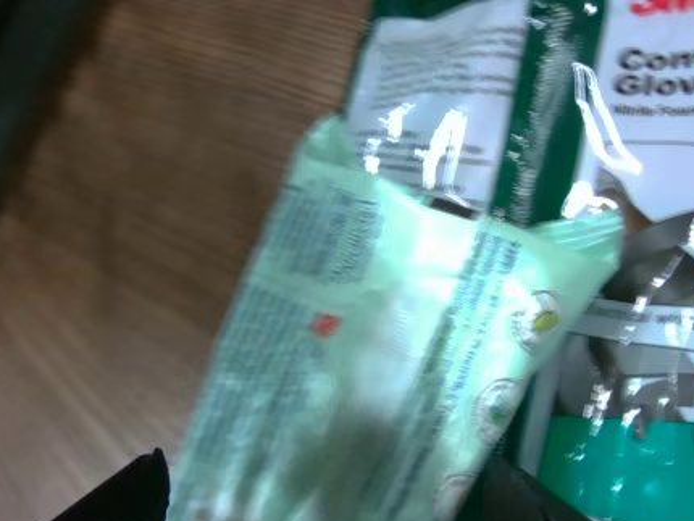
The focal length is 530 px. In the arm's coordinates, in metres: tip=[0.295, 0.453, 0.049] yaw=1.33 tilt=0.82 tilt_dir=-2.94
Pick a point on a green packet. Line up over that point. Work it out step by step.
Green packet: pixel (405, 307)
Where the gripper would land: (349, 477)
Offset right in the image: about 0.013 m
Offset up in the image: about 0.034 m
Image right, in the arm's axes = (cos(yaw), sin(yaw)) = (cos(1.33), sin(1.33)) = (0.238, 0.971)
Image up, in the arm's axes = (-sin(yaw), cos(yaw)) = (-0.971, 0.238)
Move = offset right * image right + offset up * image up = 0.013 * (0.238, 0.971) + 0.034 * (-0.971, 0.238) = (-0.030, 0.021) m
Target = tip + move = (0.295, 0.453) + (-0.030, 0.021) = (0.265, 0.474) m
Length of the move = sqrt((-0.030)^2 + 0.021^2) = 0.037 m
Lined up before moving (within 0.02 m)? 0.037 >= 0.02, so no
